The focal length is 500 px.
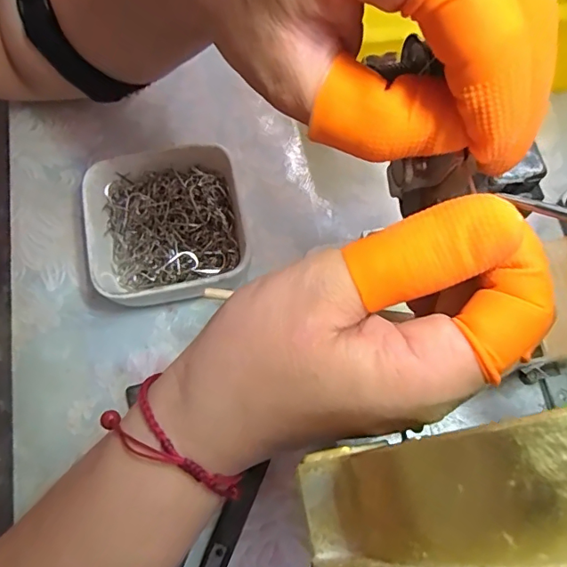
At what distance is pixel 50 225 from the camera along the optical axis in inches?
11.42

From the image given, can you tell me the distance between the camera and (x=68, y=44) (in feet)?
0.749

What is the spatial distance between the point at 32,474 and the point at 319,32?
0.236 m

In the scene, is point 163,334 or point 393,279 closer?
point 393,279

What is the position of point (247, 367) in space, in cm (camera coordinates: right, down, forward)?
(-0.9, 2.2, 12.8)

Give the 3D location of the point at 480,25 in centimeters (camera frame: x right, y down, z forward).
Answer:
(3.8, -5.0, 9.6)

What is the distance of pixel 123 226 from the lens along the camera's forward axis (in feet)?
0.893

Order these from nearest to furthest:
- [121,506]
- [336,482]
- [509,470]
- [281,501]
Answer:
[509,470] < [336,482] < [121,506] < [281,501]

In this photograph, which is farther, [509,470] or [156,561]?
[156,561]

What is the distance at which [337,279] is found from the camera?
0.127 metres

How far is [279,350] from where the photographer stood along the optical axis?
125 millimetres

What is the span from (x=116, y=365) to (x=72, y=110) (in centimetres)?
16.5

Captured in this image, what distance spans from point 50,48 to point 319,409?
0.703 feet

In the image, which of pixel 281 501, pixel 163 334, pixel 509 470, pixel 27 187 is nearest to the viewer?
pixel 509 470

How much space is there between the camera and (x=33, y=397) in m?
0.256

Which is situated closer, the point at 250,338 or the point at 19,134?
the point at 250,338

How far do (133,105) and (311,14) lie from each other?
0.739 feet

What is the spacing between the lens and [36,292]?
27.6cm

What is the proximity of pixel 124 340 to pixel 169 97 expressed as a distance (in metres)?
0.156

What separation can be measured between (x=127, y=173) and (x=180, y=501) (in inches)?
7.48

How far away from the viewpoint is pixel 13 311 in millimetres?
273

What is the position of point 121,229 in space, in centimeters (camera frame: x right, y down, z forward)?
(-8.7, -2.9, 27.2)

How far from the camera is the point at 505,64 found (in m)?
0.101
